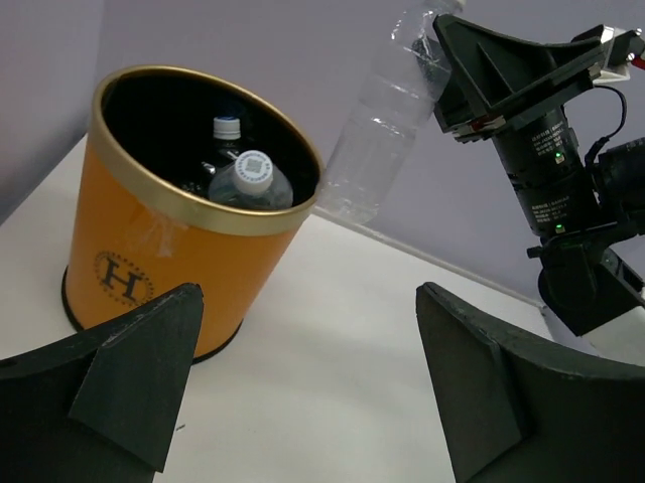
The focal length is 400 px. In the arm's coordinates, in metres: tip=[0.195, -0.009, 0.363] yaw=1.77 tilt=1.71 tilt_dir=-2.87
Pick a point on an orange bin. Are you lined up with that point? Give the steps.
Orange bin: pixel (148, 236)
Spot straight below the gripper: below the picture
Error right in the picture ≈ -0.080 m
Error up in the picture ≈ 0.152 m
Picture right, in the arm's axes = (cos(yaw), sin(yaw)) = (cos(1.77), sin(1.77)) = (-0.198, 0.980)
Picture up, in the arm's axes = (-sin(yaw), cos(yaw)) = (-0.980, -0.198)
Move = error right × picture right + error up × picture up = -0.080 × (-0.198, 0.980) + 0.152 × (-0.980, -0.198) = (-0.133, -0.108) m
Goal = tip + move = (0.195, -0.009) + (-0.133, -0.108) = (0.062, -0.117) m
Length of the move = √((-0.133)² + (-0.108)²) = 0.171 m
Lined up (within 0.02 m)? 0.171 ≥ 0.02, so no
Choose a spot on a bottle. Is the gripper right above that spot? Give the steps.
Bottle: pixel (406, 81)
Spot straight below the gripper: below the picture
Error right in the picture ≈ 0.056 m
Error up in the picture ≈ 0.203 m
Picture right, in the arm's axes = (cos(yaw), sin(yaw)) = (cos(1.77), sin(1.77)) = (-0.198, 0.980)
Picture up, in the arm's axes = (-sin(yaw), cos(yaw)) = (-0.980, -0.198)
Move = error right × picture right + error up × picture up = 0.056 × (-0.198, 0.980) + 0.203 × (-0.980, -0.198) = (-0.210, 0.015) m
Goal = tip + move = (0.195, -0.009) + (-0.210, 0.015) = (-0.015, 0.006) m
Length of the move = √((-0.210)² + 0.015²) = 0.211 m
Lined up (within 0.02 m)? 0.211 ≥ 0.02, so no
